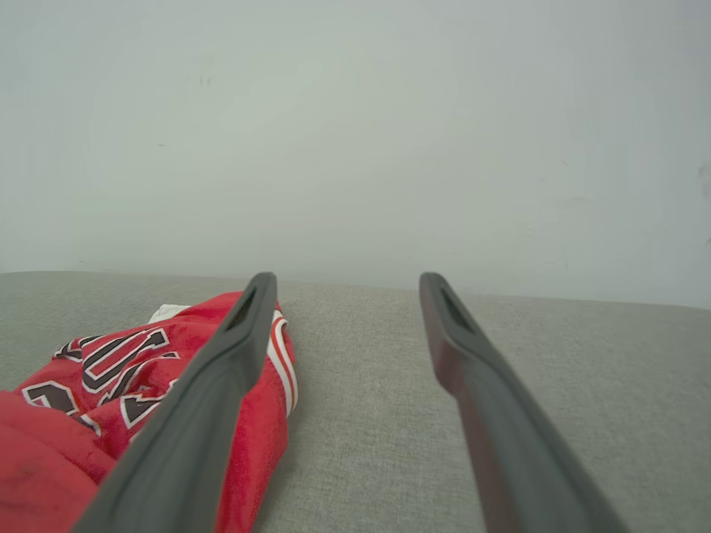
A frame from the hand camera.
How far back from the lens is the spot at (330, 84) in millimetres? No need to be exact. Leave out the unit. 503
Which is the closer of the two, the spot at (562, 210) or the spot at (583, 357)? spot at (583, 357)
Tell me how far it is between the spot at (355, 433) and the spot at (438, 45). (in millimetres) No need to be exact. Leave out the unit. 467
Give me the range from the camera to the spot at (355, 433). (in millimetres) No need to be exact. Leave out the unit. 239
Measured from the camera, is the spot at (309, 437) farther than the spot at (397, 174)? Nope.
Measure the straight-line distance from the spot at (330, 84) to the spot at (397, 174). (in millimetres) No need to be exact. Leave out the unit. 157
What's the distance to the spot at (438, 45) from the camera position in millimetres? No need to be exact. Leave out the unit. 463
